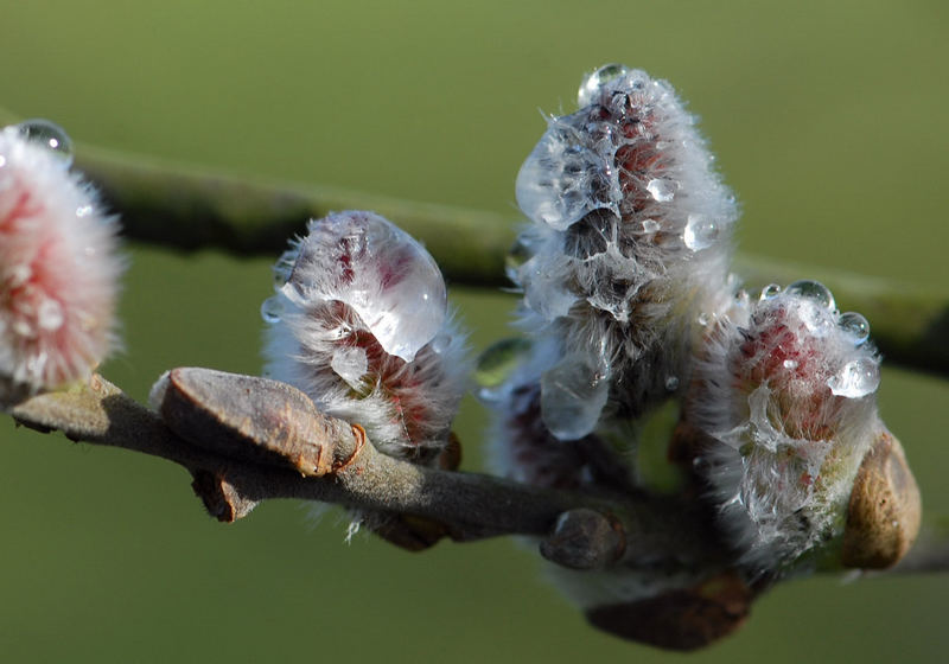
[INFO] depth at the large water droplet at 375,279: 8 cm.
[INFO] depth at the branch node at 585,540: 9 cm.
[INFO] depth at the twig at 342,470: 8 cm.
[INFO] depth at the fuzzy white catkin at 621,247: 8 cm.
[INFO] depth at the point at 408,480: 8 cm.
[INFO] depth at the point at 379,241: 8 cm.
